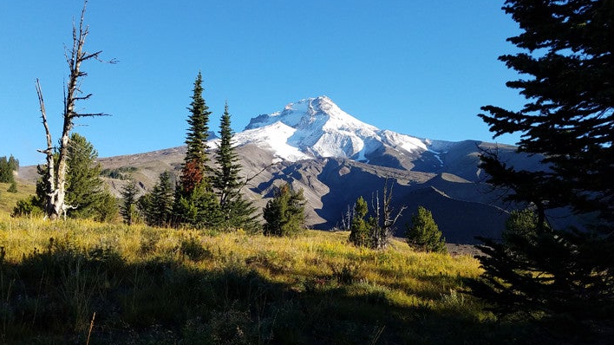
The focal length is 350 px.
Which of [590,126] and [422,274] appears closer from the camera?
[590,126]

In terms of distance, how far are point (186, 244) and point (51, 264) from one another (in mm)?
2895

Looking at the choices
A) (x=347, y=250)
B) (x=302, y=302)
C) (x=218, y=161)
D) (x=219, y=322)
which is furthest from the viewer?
(x=218, y=161)

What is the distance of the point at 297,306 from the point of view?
17.6 feet

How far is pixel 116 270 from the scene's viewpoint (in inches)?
233

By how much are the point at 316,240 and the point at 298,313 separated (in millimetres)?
9528

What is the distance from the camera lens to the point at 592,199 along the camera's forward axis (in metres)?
4.89

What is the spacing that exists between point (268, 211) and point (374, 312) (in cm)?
5314

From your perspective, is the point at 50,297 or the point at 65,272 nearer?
the point at 50,297

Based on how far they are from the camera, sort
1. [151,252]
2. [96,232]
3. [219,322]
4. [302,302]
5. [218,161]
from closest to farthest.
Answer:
[219,322]
[302,302]
[151,252]
[96,232]
[218,161]

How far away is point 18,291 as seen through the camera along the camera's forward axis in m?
4.63

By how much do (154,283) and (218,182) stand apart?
4571cm

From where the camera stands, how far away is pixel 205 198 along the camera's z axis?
41.6m

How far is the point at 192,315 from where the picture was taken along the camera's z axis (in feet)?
14.5

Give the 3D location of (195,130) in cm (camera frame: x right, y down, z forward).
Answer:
(-1448, -543, 4478)

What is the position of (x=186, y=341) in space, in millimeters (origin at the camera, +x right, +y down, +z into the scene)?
(-1199, 1680, 3424)

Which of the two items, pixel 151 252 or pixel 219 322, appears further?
pixel 151 252

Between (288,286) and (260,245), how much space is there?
11.5ft

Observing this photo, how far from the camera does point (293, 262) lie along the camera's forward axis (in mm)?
8547

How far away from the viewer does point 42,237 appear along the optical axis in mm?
7326

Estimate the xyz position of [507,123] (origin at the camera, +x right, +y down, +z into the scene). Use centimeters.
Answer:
(305, -74, 538)

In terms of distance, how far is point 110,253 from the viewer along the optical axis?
6.21 m

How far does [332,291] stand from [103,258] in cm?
414
